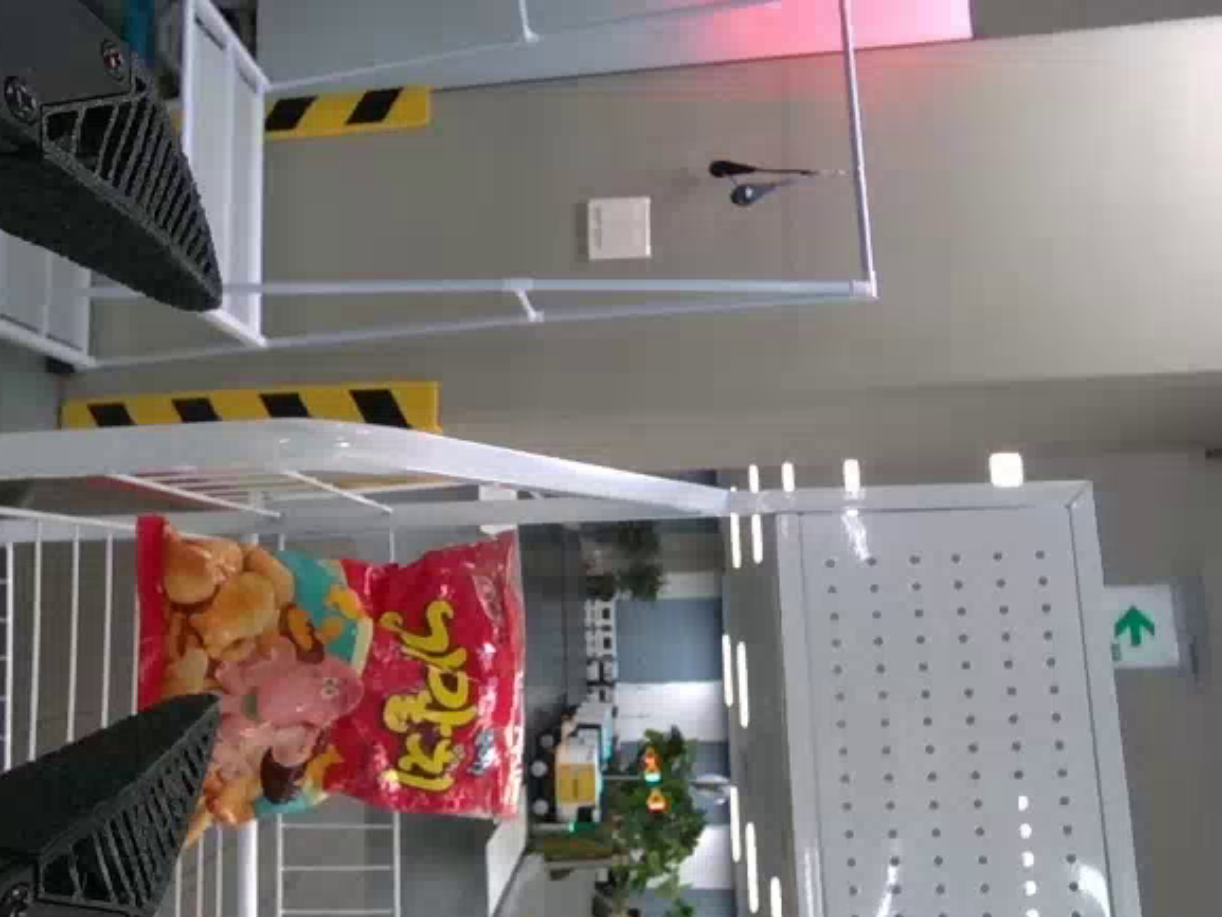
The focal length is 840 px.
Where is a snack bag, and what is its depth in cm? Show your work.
Location: (367, 678)
Endpoints: (140, 676), (522, 676)
Size in the image = 522 − 140 = 382 px
True size ≈ 20.9 cm
Distance = focal length × true size / size in the image = 840 × 20.9 / 382 = 46.0 cm
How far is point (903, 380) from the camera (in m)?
1.506
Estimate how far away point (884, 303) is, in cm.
152.7
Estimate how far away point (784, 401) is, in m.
1.555
